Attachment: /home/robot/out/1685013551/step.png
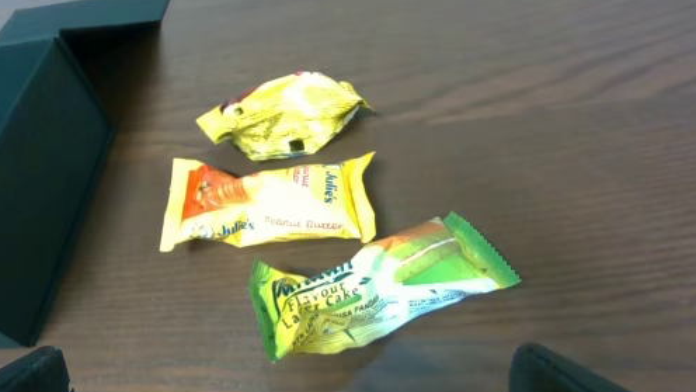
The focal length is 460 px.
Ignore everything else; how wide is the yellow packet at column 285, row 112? About 2.1 inches
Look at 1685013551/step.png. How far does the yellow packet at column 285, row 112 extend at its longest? About 3.4 inches
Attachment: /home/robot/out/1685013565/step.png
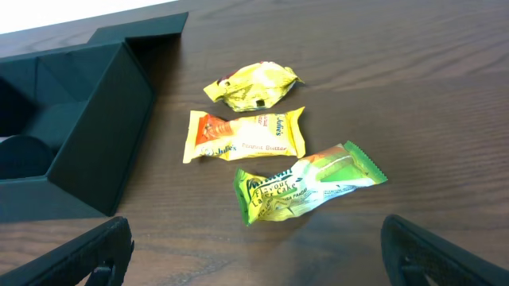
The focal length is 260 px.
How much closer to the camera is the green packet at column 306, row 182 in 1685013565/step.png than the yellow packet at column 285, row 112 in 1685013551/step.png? 3.5 inches
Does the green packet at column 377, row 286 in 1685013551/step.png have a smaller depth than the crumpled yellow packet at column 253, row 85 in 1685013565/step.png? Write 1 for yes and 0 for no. 1
